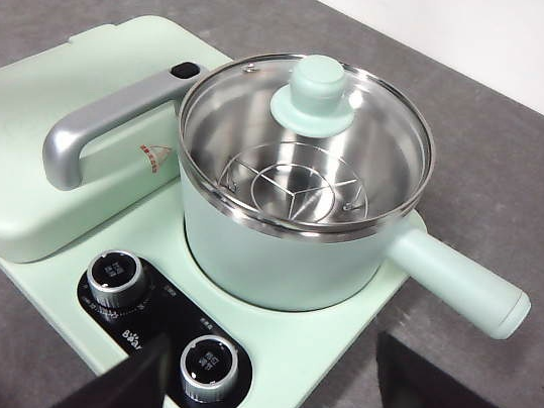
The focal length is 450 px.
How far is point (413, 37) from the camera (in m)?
0.636
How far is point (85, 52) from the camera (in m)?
0.402
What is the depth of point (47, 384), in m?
0.313
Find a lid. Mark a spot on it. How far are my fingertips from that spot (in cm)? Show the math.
Where the fingertips would meet: at (276, 349), depth ≈ 12.3 cm
Lid: at (312, 168), depth ≈ 33.9 cm
Ahead = object depth − fingertip depth = 33.9 − 12.3 = 21.6 cm
Right of the fingertips ≈ 2.9 cm
Down from the fingertips ≈ -8.3 cm
Distance = √(ahead² + right² + down²) = √(21.6² + 2.9² + (-8.3)²) = 23.3 cm
